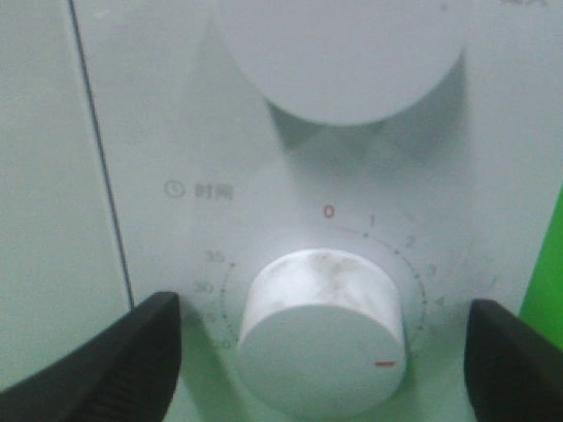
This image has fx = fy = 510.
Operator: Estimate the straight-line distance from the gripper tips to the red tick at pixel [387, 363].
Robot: About 16 millimetres.
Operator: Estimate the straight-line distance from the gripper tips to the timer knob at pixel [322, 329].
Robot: About 14 millimetres.
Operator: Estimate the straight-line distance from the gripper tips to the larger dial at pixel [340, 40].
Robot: About 70 millimetres.
